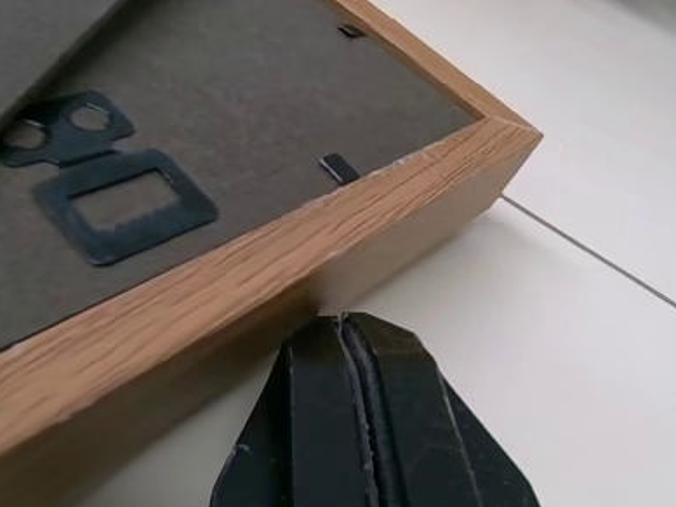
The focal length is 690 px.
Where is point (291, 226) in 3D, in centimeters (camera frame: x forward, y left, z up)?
(9.0, 0.6, 0.4)

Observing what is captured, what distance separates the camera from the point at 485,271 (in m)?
0.147

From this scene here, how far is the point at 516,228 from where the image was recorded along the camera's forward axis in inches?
6.25

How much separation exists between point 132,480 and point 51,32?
6.9 centimetres

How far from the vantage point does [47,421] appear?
6.1cm

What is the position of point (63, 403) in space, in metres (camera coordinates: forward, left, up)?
(0.063, 0.026, -0.014)

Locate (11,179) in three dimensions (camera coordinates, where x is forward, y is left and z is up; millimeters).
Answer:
(87, 43, 10)

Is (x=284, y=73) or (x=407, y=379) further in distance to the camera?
(x=284, y=73)

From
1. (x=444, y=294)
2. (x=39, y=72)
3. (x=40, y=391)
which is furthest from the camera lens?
(x=444, y=294)

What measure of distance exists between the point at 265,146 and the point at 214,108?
0.012m

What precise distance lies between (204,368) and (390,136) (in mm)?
61

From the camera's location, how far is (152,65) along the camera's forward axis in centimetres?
11.9

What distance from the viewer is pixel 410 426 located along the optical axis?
6.6cm

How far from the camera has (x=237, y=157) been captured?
0.359 ft

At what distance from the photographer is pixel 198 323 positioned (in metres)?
0.074

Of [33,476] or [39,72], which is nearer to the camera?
[33,476]

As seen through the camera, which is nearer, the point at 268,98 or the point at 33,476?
the point at 33,476

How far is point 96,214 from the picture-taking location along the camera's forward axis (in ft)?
0.292

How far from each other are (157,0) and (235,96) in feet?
0.097

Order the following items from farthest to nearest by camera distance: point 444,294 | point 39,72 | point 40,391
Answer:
point 444,294
point 39,72
point 40,391

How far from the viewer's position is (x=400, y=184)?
0.104 m

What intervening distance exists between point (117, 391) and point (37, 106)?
0.053 metres
